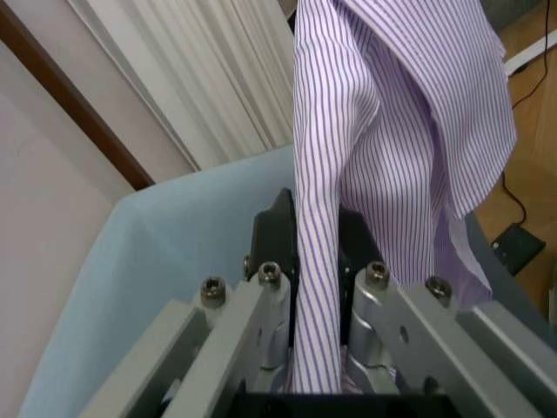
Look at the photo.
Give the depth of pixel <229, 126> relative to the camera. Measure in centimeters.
The camera sees pixel <229, 126> at a depth of 115.4 centimeters.
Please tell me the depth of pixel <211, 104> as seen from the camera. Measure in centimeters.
The depth of pixel <211, 104> is 109.6 centimeters.
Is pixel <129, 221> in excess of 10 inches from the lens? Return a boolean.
True
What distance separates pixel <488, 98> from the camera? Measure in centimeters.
Pixel <488, 98> has a depth from the camera of 16.2 centimeters.
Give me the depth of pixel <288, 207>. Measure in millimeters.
Pixel <288, 207> is at a depth of 127 millimeters.
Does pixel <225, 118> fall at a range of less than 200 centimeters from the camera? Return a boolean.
True
